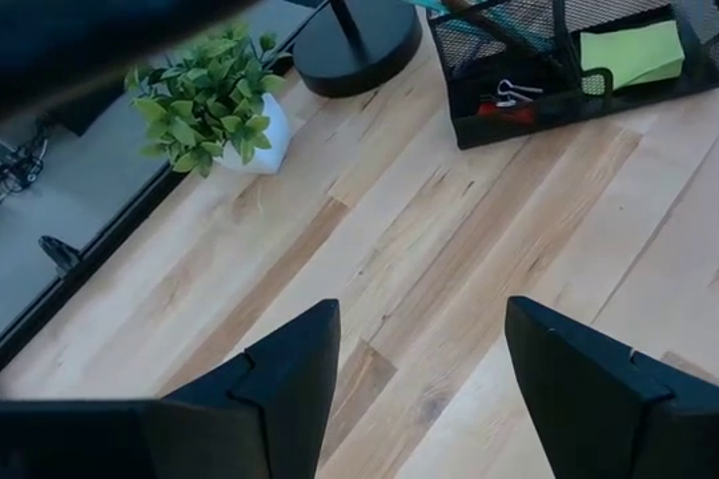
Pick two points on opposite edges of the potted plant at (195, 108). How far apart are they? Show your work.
Real span ~ 11.7 cm
Edges: (145, 118), (272, 95)
Apparent span = sqrt((272 - 145)**2 + (118 - 95)**2) = 129 px
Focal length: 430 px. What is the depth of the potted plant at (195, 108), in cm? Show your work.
Depth = focal length * real span / apparent span = 430 * 11.7 / 129 = 39.0 cm
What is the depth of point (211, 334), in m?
0.39
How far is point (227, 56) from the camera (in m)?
0.35
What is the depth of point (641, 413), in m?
0.06
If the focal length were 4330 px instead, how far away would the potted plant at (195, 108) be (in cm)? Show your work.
Depth = focal length * real span / apparent span = 4330 * 11.7 / 129 = 392.7 cm
